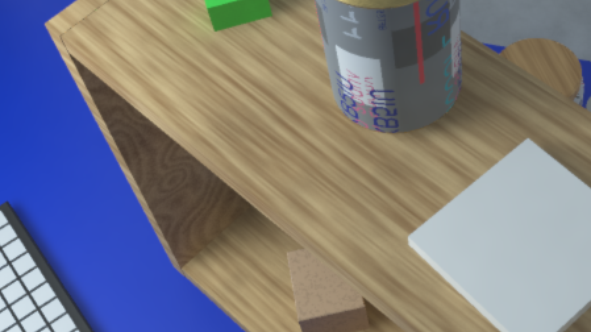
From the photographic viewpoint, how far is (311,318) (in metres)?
0.796

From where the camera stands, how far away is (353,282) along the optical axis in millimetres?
521

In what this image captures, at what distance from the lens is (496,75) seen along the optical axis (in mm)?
571

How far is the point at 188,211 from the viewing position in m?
0.847

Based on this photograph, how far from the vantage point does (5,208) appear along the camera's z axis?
954mm

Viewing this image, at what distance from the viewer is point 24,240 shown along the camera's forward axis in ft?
3.057

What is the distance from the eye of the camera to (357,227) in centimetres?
53.0

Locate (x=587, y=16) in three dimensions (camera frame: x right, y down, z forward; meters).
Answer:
(0.523, -0.267, 1.776)

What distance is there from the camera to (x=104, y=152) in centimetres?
99.1

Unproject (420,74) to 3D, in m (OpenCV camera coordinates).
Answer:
(0.064, -0.047, 0.515)
